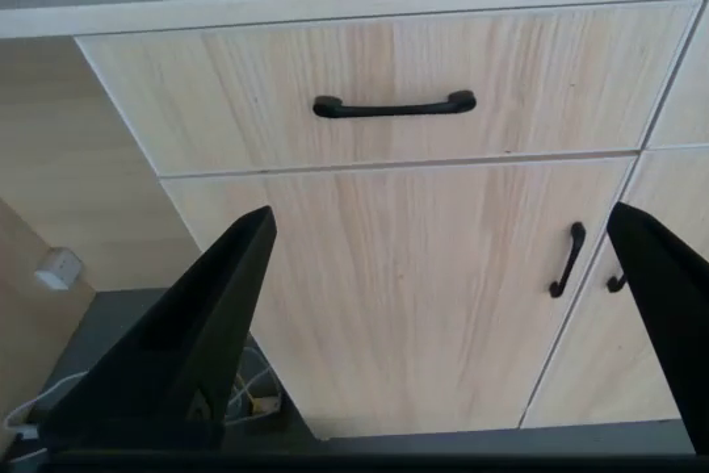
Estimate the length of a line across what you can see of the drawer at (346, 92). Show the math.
Actual size ≈ 47.5 cm
Opposite edges: (118, 106), (667, 73)
Apparent size = √((667 − 118)² + (106 − 73)²) = 550 px
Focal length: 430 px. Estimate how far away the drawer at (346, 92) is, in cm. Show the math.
Depth = focal length × actual size ÷ apparent size = 430 × 47.5 ÷ 550 = 37.1 cm
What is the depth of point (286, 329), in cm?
64.0
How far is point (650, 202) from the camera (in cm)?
51.2
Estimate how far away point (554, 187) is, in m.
0.472
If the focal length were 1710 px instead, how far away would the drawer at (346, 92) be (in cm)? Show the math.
Depth = focal length × actual size ÷ apparent size = 1710 × 47.5 ÷ 550 = 147.7 cm
